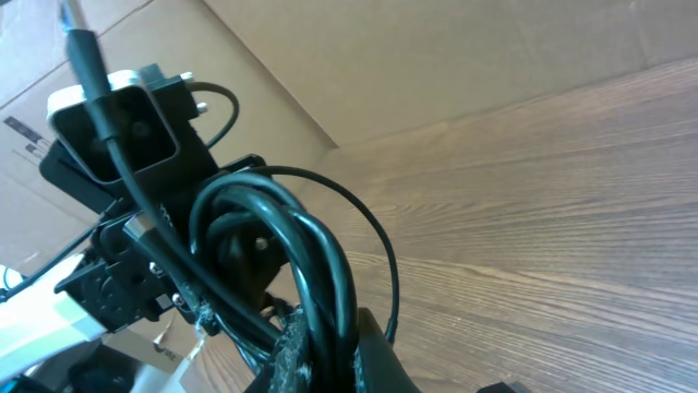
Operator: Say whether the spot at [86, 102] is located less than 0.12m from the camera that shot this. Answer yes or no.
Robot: no
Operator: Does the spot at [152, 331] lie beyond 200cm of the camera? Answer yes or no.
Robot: no
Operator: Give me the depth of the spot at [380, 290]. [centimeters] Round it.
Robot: Roughly 62cm.
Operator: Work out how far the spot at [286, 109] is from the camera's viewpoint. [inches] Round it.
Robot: About 45in from the camera.
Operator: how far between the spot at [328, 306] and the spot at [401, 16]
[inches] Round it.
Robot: They're about 28in apart.
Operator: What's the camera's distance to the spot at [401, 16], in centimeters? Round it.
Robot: The camera is 69cm from the spot at [401, 16].
